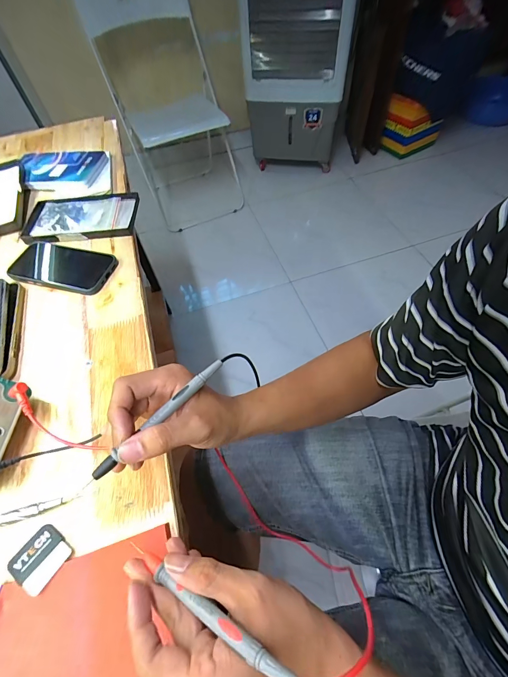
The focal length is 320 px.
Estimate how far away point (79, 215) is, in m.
0.525
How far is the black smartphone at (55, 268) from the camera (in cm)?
47.1
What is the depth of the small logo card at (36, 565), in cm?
26.9
